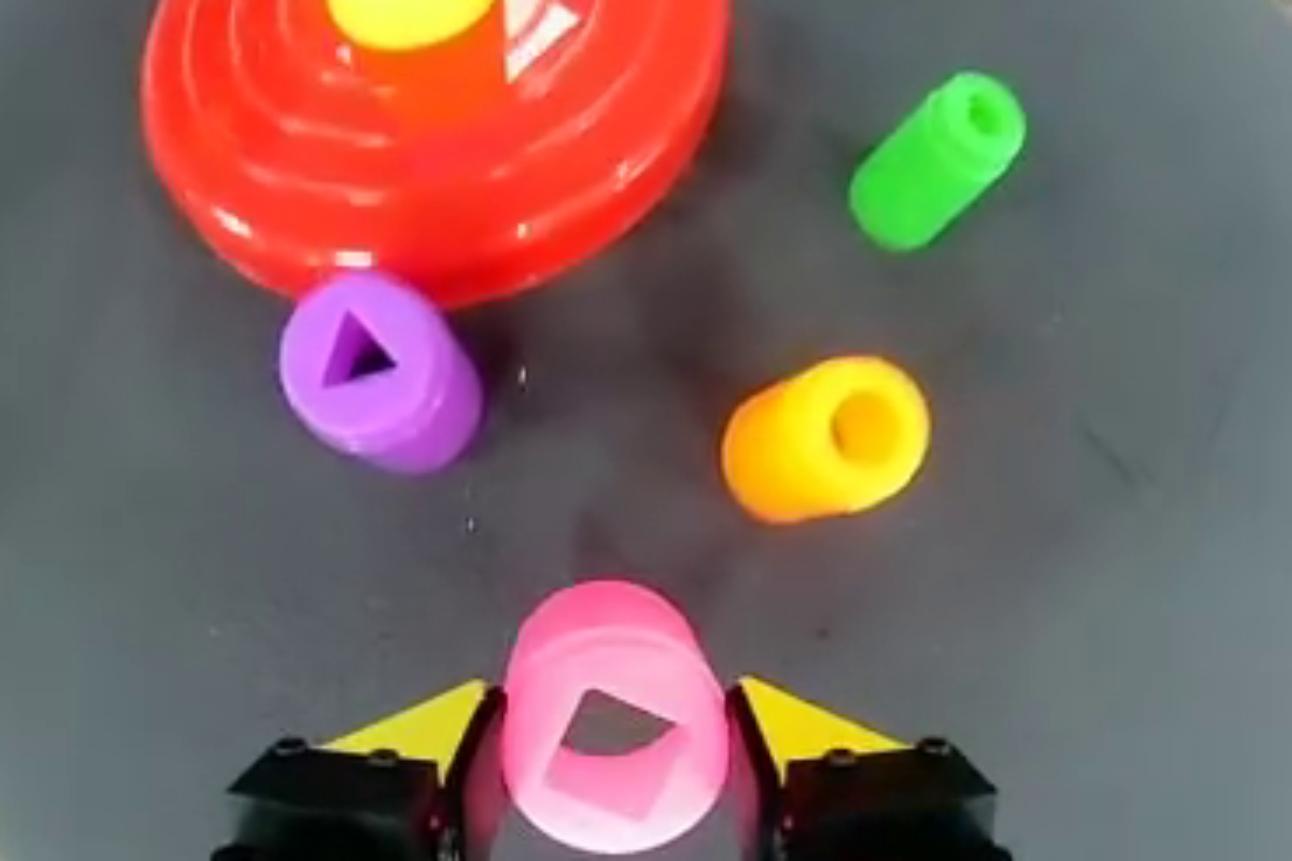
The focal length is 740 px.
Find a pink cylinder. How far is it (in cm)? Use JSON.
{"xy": [603, 638], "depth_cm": 10.1}
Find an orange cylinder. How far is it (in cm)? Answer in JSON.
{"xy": [821, 446], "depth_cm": 13.1}
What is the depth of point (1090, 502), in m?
0.195
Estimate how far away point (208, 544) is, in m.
0.167
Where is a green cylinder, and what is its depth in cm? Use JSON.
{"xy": [954, 148], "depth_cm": 14.8}
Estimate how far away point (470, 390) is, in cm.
16.1
